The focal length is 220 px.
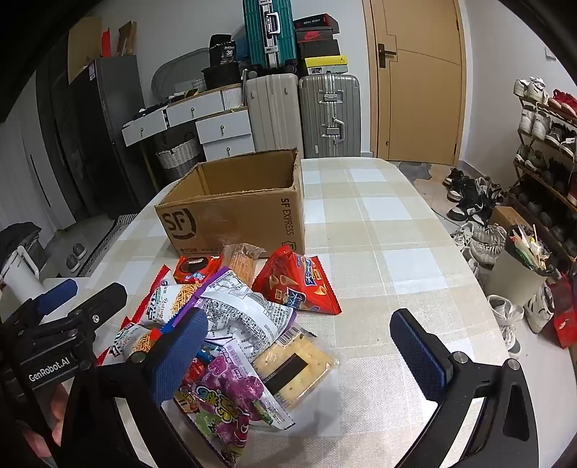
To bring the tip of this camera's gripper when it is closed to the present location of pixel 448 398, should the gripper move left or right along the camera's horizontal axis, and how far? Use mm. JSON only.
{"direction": "right", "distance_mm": 42}

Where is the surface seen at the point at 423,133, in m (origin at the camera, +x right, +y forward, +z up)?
(1.322, 1.830, 1.230)

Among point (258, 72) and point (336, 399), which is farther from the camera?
point (258, 72)

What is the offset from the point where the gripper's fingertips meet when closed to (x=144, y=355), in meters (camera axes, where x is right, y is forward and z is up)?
(-0.059, -0.069, -0.003)

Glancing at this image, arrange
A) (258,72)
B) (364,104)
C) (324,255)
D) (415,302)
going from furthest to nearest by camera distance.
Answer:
(364,104) > (258,72) > (324,255) > (415,302)

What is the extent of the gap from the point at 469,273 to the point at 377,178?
0.339 metres

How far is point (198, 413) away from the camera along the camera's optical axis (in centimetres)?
13.3

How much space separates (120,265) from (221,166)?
1.006ft

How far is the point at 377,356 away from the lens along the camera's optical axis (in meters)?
0.208

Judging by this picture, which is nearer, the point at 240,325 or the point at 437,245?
the point at 240,325

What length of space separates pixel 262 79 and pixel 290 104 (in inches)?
9.88

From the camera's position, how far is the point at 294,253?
234 mm

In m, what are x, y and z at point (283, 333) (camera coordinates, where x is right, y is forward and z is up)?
(-0.017, 0.227, -0.091)

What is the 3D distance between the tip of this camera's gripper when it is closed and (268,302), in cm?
11.4

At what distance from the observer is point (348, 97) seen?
1.132 metres

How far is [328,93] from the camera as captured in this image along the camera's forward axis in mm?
1118

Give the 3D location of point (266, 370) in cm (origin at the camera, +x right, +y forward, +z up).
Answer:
(-3.3, 19.6, -12.1)

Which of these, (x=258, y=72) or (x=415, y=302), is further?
(x=258, y=72)

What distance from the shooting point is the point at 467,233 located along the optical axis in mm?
968

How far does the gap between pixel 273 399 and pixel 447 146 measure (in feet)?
9.128

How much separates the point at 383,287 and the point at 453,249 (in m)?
0.163

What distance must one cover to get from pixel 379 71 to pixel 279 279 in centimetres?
215.1

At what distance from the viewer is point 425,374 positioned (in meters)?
0.063

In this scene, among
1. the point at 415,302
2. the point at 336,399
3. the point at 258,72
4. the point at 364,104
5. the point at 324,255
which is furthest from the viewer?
the point at 364,104

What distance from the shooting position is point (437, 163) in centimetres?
203.6

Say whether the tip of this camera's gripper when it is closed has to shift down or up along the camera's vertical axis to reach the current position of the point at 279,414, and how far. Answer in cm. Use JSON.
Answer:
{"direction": "down", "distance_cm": 10.2}

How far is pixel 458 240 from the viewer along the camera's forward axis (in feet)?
3.079
